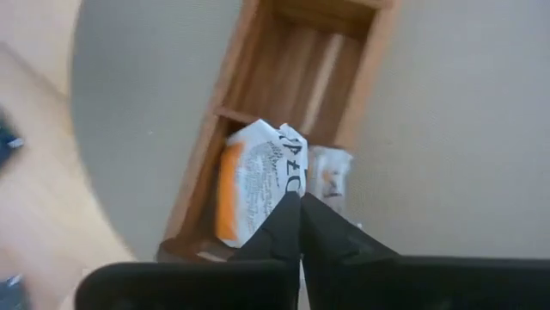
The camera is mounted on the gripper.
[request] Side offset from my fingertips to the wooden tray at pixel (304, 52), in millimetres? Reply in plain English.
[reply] From here, 11 mm to the right.
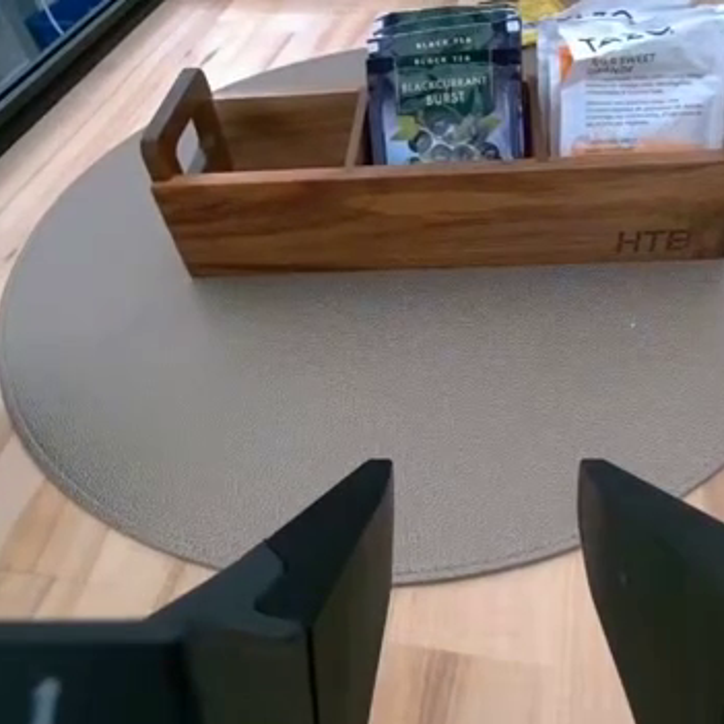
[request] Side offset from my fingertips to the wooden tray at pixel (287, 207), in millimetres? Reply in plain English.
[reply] From here, 68 mm to the left.
